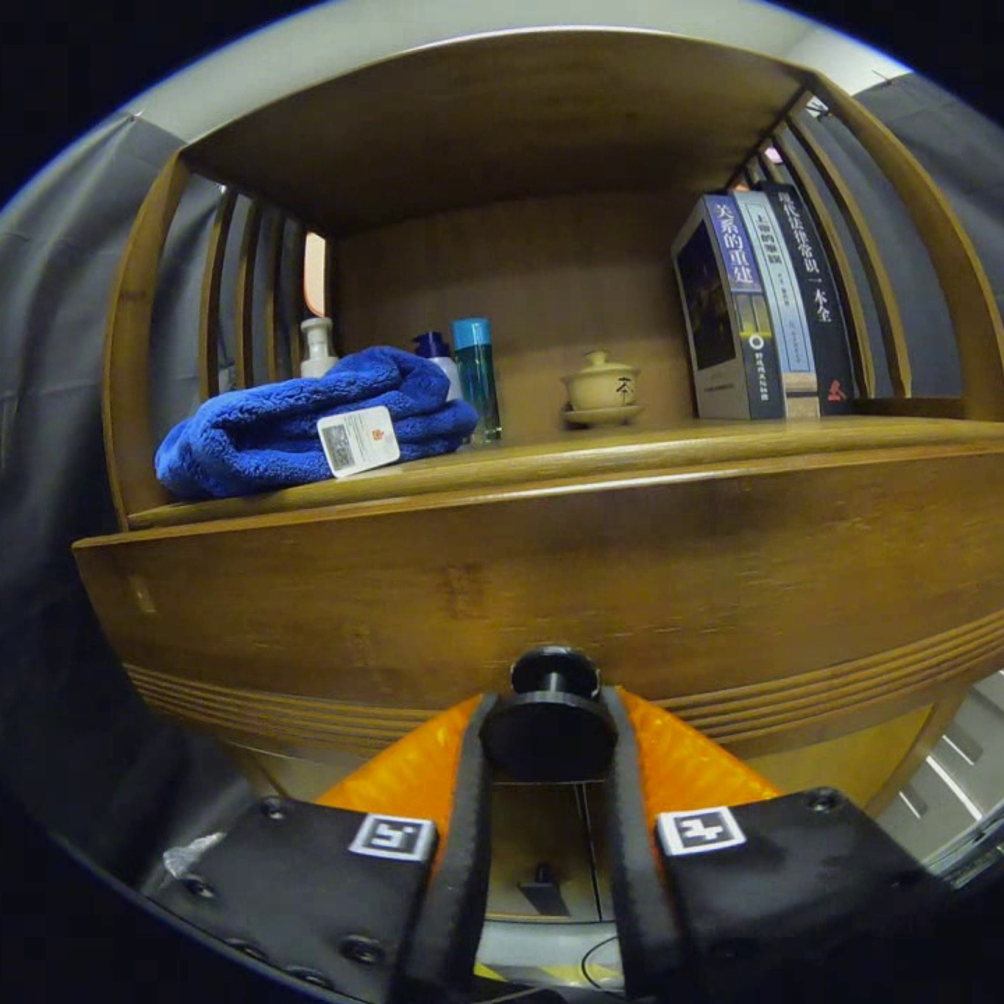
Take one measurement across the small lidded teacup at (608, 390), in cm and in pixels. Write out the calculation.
True size ≈ 7.5 cm
Endpoints: (566, 390), (636, 390)
Size in the image = 636 − 566 = 70 px
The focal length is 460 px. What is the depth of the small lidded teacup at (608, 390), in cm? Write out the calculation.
Depth = focal length × true size / size in the image = 460 × 7.5 / 70 = 49.3 cm
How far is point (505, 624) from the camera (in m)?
0.148
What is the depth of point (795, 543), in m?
0.136
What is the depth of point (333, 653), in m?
0.157
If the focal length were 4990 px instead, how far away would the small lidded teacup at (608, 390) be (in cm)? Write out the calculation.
Depth = focal length × true size / size in the image = 4990 × 7.5 / 70 = 534.6 cm
